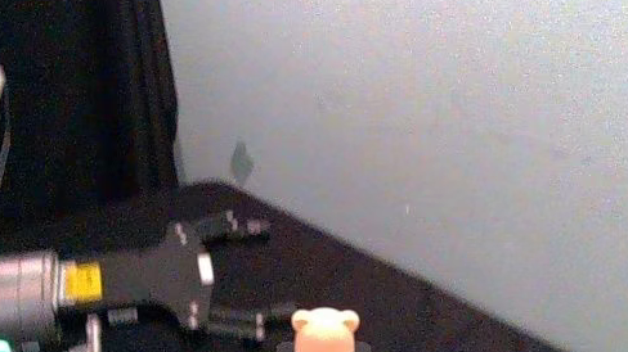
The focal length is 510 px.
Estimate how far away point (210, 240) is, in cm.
36.7
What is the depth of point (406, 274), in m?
0.57
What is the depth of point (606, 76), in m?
0.37
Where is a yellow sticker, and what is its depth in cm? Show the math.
Position in the image: (84, 279)
Edge pixels: (64, 284), (100, 281)
Size in the image = √((100 − 64)² + (284 − 281)²) = 36 px
Actual size ≈ 2.1 cm
Depth = focal length × actual size / size in the image = 510 × 2.1 / 36 = 29.8 cm
